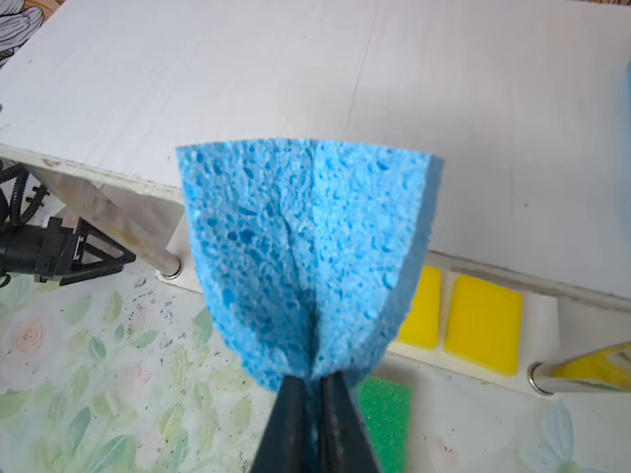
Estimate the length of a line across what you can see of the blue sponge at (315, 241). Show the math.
Actual size ≈ 6.9 cm
Edges: (308, 140), (325, 375)
Size in pixels = √((325 - 308)² + (375 - 140)²) = 236 px
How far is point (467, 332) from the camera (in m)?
0.380
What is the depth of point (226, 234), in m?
0.108
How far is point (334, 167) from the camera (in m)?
0.116
